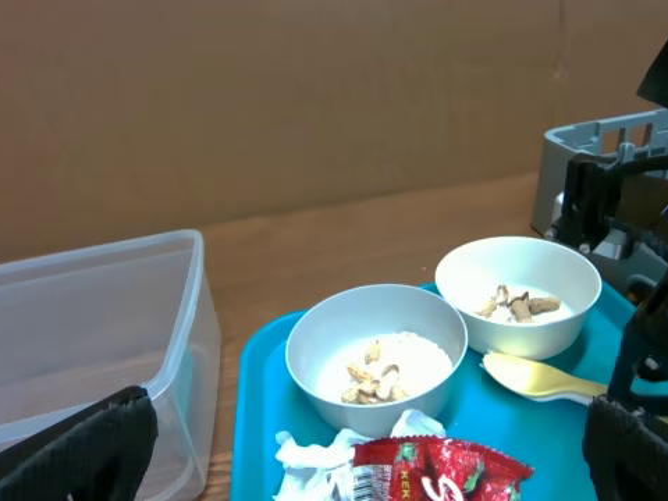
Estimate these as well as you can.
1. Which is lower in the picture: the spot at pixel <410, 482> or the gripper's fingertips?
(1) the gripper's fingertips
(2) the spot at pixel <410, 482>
(2)
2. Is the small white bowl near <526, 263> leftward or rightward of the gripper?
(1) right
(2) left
(1)
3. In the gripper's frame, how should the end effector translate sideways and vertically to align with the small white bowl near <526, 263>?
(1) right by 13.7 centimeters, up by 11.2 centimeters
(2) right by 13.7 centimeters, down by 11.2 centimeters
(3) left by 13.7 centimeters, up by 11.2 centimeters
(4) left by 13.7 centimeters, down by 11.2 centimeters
(2)
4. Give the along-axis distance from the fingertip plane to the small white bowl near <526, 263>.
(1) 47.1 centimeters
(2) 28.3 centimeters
(2)
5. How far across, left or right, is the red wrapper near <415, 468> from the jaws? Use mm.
right by 20 millimeters
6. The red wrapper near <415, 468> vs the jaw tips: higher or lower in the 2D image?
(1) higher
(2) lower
(2)
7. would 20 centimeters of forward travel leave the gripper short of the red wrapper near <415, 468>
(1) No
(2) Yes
(1)
